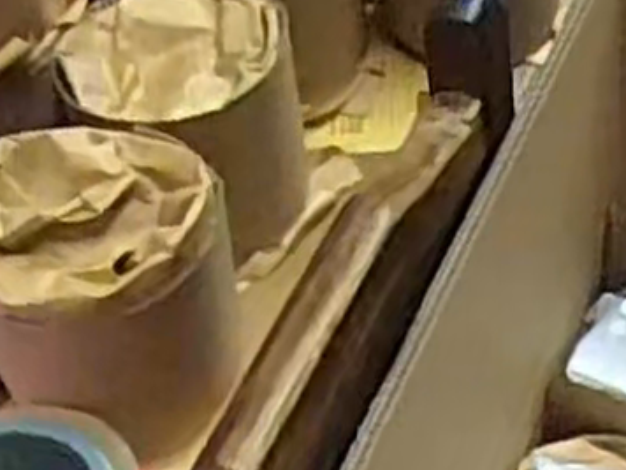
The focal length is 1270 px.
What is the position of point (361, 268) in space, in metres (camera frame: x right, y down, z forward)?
(0.017, 0.011, 0.436)

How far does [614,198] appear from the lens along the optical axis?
0.689 meters

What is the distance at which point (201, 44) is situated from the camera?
0.571 metres

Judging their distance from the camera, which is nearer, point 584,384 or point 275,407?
point 275,407

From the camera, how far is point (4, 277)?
1.552 ft

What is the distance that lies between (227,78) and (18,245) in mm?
122

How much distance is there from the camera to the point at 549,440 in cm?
65.1

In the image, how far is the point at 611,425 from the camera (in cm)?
64.3

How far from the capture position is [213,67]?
56.1cm

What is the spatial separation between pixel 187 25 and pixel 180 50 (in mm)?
14

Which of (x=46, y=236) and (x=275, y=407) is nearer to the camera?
(x=275, y=407)

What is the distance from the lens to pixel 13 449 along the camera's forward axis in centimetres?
49.1

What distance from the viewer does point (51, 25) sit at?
0.577 m

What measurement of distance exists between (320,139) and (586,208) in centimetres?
15.8

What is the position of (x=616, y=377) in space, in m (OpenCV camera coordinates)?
(0.159, 0.075, 0.653)

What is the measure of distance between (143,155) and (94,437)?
112mm

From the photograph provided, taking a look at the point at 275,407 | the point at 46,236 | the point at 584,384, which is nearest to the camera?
the point at 275,407

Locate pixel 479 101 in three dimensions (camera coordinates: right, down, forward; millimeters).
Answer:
(67, -54, 509)

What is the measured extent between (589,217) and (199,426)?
0.899ft

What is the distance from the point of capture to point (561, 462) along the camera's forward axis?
0.624 metres

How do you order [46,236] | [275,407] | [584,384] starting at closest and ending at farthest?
[275,407] → [46,236] → [584,384]

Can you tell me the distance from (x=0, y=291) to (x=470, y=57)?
201 mm
